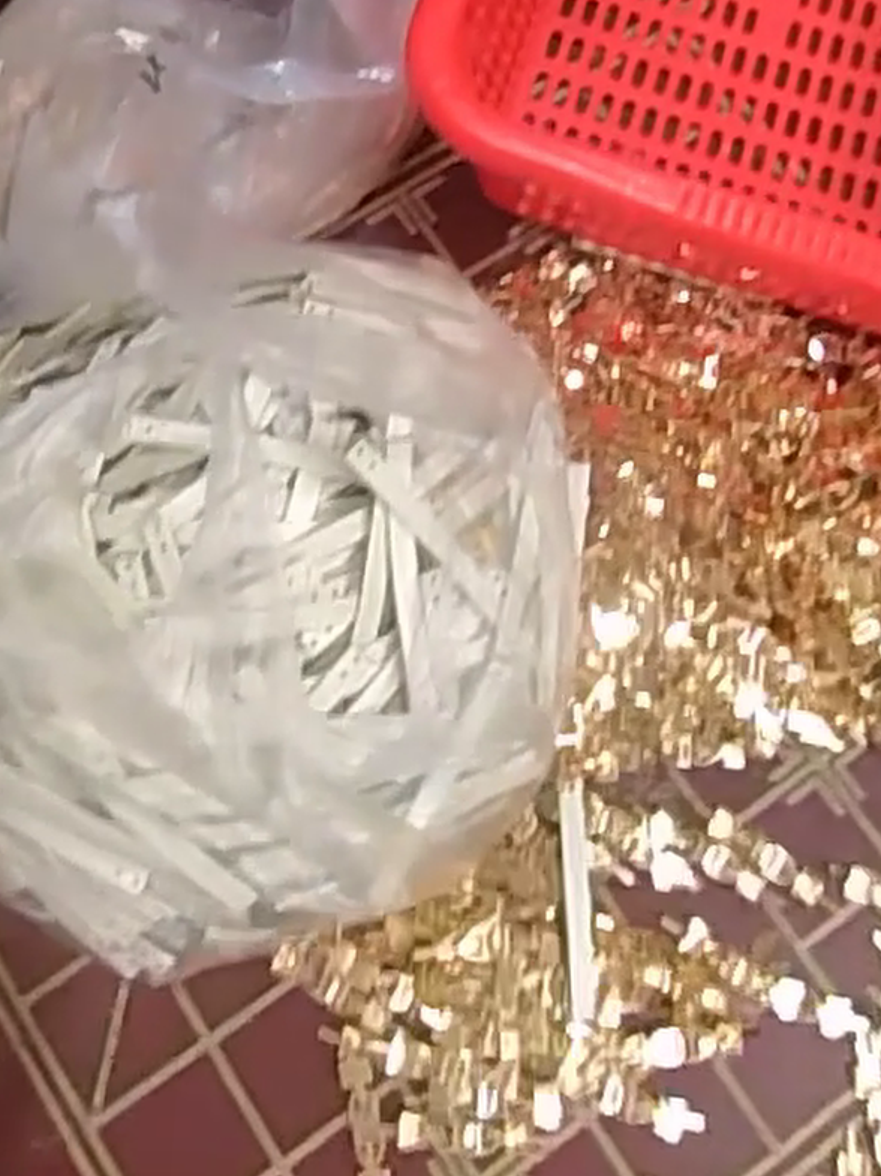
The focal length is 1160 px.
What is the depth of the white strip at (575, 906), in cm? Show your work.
Edge pixels: (572, 777), (584, 1034)
Actual span ≈ 10.2 cm
Span in the image = √((584 − 572)² + (1034 − 777)²) = 257 px
Depth = focal length × actual span ÷ span in the image = 1160 × 10.2 ÷ 257 = 46.0 cm
